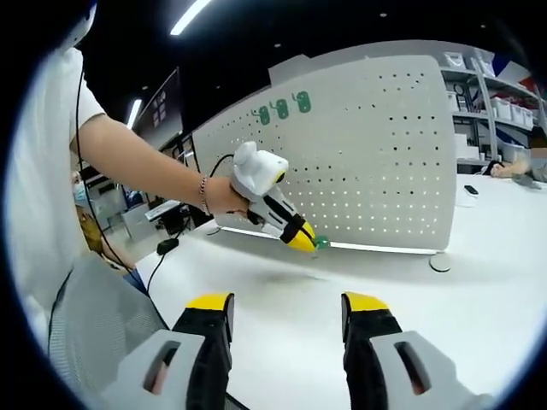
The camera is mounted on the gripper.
> Estimate the distance that separates pixel (361,181) and pixel (385,242).
Options: 13.4 centimetres | 6.0 centimetres | 9.0 centimetres | 4.0 centimetres
13.4 centimetres
> Say the depth of pixel (428,259).
Options: 25.8 centimetres | 55.7 centimetres | 120.4 centimetres
25.8 centimetres
> Along the viewing direction, how far away is pixel (409,304)?
Options: 41.7 centimetres | 199.7 centimetres | 91.2 centimetres | 19.0 centimetres
19.0 centimetres
> Would you say pixel (223,230) sits under 30 centimetres away from the camera?
Options: Yes | No
No
> In terms of depth, which comes first from the camera: pixel (350,316) or pixel (241,108)?
Options: pixel (350,316) | pixel (241,108)
pixel (350,316)
